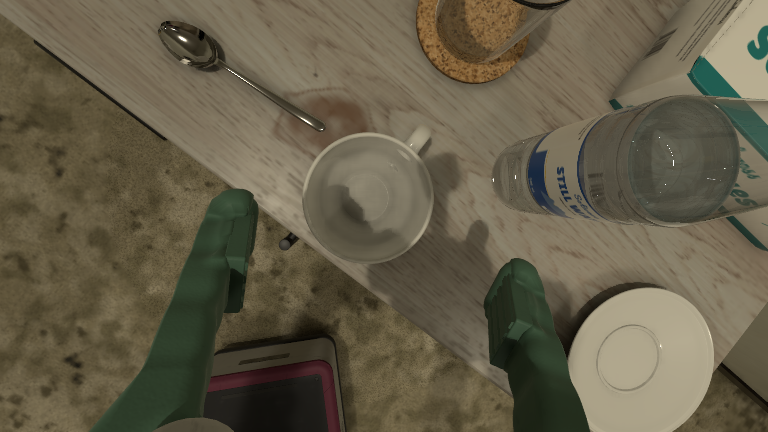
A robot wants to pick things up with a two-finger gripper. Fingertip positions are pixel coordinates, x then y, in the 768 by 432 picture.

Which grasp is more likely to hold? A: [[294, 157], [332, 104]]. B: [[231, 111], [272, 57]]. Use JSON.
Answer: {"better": "B", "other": "misses"}

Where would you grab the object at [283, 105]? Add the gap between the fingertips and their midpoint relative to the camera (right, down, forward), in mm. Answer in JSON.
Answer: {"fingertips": [[223, 89], [245, 59]], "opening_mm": 29, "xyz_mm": [-118, -112, 250]}

